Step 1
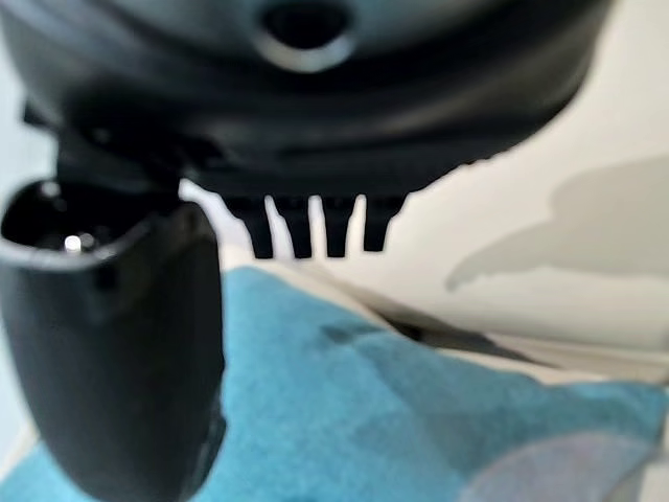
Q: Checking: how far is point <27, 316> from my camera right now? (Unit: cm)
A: Close to 6.0 centimeters.
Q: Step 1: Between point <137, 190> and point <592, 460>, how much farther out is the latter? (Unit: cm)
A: Close to 10.3 centimeters.
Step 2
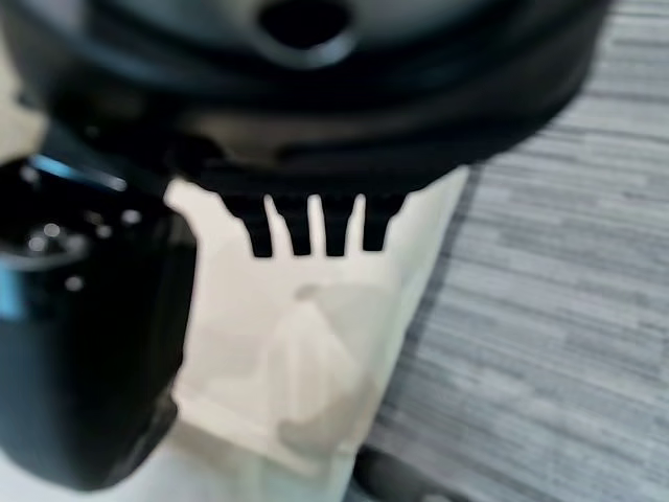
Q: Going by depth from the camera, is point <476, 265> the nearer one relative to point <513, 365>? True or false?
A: False.
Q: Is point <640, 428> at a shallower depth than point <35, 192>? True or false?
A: False.
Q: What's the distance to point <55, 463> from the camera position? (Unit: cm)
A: About 8.1 centimeters.
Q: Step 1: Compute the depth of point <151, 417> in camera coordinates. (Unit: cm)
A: 7.8 centimeters.
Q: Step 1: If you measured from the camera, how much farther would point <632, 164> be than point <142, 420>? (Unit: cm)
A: The gap is 7.7 centimeters.
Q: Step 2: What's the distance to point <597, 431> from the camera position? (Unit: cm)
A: Around 46.7 centimeters.
